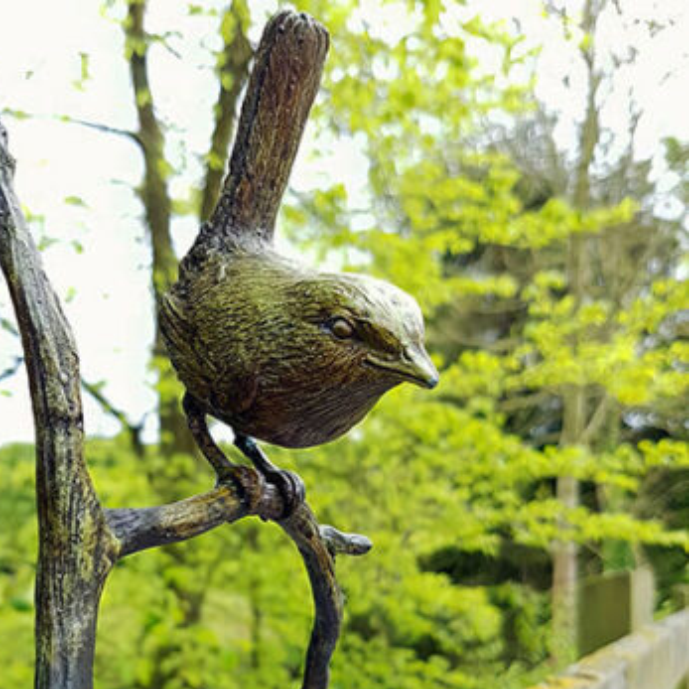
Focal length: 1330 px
From where the camera stands, is the bronze bird sculpture near (x=276, y=304) or the vertical branch near (x=320, y=658) closer?
the bronze bird sculpture
The bronze bird sculpture near (x=276, y=304) is how far from the vertical branch near (x=320, y=658) (cm)? A rough figure will do.
approximately 12cm
Quick question, how long is the bronze bird sculpture near (x=276, y=304) (cm)? A rough figure will do.
approximately 12cm
